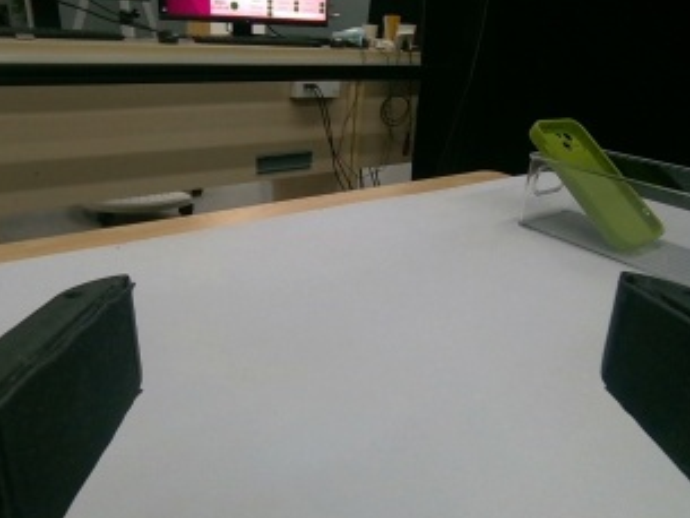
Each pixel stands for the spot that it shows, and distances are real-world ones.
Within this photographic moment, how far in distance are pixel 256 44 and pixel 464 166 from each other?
798 millimetres

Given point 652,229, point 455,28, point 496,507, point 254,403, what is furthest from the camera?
point 455,28

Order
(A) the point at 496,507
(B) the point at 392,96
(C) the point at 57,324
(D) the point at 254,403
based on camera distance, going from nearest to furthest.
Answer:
(C) the point at 57,324, (A) the point at 496,507, (D) the point at 254,403, (B) the point at 392,96

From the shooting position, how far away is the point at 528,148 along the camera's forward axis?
4.722 feet

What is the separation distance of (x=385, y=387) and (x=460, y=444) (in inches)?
1.94

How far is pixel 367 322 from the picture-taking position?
0.324 m

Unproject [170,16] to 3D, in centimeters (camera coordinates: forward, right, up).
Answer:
(163.9, -59.4, 82.5)

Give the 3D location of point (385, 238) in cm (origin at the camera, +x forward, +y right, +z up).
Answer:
(46.1, 3.7, 1.9)

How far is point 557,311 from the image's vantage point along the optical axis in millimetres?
354

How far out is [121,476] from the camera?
7.77 inches

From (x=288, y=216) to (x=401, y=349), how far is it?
0.794ft

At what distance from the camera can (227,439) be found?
221 millimetres

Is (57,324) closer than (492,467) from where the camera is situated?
Yes

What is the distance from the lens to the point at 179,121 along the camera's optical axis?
1.407m

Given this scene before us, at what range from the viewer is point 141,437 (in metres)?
0.218

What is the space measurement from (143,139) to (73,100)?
202 mm

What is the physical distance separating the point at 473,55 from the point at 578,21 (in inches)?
11.00

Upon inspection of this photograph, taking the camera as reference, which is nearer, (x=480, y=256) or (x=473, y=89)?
(x=480, y=256)

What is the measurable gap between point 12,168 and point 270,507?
1.366m

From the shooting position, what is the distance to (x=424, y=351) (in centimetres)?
29.6

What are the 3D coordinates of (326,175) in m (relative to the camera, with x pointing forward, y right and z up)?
(1.795, -0.068, 0.305)

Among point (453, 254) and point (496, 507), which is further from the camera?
point (453, 254)

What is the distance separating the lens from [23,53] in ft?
3.607
